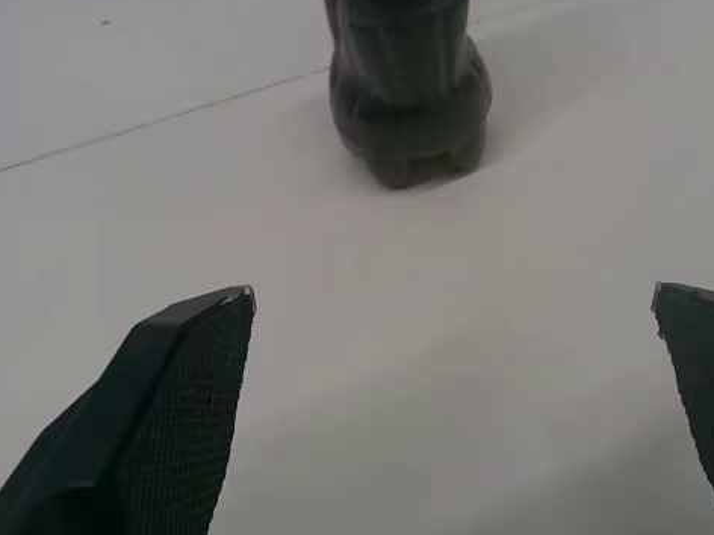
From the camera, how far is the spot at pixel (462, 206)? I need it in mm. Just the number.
202
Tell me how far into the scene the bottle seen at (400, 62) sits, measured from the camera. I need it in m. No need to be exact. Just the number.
0.18
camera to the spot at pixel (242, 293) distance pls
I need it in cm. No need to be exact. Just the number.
10
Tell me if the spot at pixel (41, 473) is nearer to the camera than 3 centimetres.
No.
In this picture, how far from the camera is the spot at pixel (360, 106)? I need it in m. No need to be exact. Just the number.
0.19
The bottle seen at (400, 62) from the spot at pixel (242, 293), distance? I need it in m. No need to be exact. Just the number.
0.10
